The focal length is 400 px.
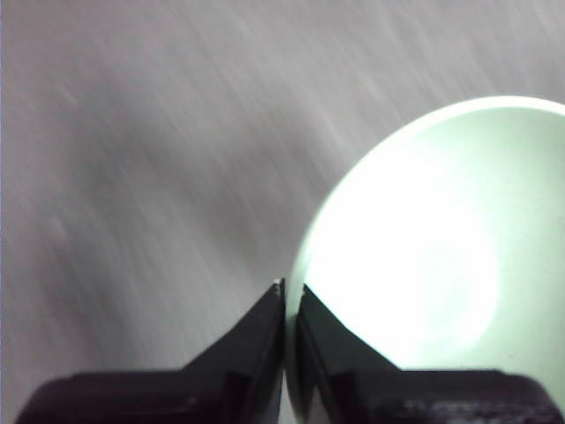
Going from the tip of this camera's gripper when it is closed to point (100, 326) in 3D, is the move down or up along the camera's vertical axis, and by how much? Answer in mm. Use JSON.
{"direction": "down", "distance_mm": 60}

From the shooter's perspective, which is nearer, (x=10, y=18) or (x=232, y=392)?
(x=232, y=392)

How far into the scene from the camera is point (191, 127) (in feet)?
1.240

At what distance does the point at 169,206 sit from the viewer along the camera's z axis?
1.146ft

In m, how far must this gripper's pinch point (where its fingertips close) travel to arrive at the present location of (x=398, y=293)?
0.053

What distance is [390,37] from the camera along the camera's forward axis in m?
0.465

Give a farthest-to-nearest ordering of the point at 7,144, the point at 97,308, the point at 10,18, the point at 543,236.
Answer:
the point at 10,18
the point at 7,144
the point at 97,308
the point at 543,236

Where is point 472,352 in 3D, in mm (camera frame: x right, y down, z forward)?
(76, 58, 167)

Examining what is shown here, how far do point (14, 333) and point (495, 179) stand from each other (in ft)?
1.087

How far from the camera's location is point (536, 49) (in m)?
0.503

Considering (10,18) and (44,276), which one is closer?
(44,276)

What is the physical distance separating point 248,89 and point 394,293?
30.1 centimetres

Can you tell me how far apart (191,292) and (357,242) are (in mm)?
216

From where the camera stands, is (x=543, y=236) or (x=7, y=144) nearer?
(x=543, y=236)

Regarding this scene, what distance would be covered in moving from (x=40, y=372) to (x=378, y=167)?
293 mm

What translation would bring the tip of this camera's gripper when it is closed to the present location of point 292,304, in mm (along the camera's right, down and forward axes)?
(1, -1, -20)

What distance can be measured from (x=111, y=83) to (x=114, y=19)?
76 millimetres

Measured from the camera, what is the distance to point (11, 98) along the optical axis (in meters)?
0.356

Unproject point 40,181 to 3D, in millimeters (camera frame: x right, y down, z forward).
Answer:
(-208, -26, 336)

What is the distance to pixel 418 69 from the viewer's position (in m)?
0.455

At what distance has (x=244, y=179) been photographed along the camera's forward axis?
0.370 meters

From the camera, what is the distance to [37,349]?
29.6 cm

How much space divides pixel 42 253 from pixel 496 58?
521 millimetres

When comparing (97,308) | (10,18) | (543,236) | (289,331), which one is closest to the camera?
(289,331)

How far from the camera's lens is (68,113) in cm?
36.1

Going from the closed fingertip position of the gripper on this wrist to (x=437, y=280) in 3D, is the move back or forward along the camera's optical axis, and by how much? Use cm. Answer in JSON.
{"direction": "forward", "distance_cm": 3.2}

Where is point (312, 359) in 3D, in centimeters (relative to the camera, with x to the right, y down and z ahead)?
(0.5, 3.2, 8.7)
